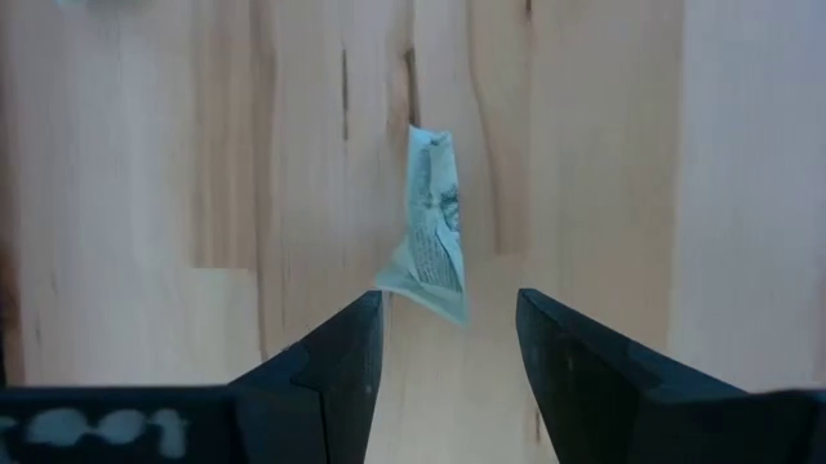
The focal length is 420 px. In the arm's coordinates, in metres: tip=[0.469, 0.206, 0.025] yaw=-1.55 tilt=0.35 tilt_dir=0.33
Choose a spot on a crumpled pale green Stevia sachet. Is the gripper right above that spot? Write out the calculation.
Crumpled pale green Stevia sachet: at (433, 239)
Where the gripper would land: (455, 301)
Gap right in the picture ≈ -0.006 m
Gap up in the picture ≈ 0.018 m
Picture right, in the arm's axes = (cos(yaw), sin(yaw)) = (cos(-1.55), sin(-1.55)) = (0.021, -1.000)
Picture up, in the arm's axes = (-sin(yaw), cos(yaw)) = (1.000, 0.021)
Move = gap right · picture right + gap up · picture up = -0.006 · (0.021, -1.000) + 0.018 · (1.000, 0.021) = (0.018, 0.006) m
Target = tip + move = (0.469, 0.206) + (0.018, 0.006) = (0.487, 0.212) m
Length of the move = √(0.018² + 0.006²) = 0.019 m
Lined up (within 0.02 m)? 0.019 < 0.02, so yes
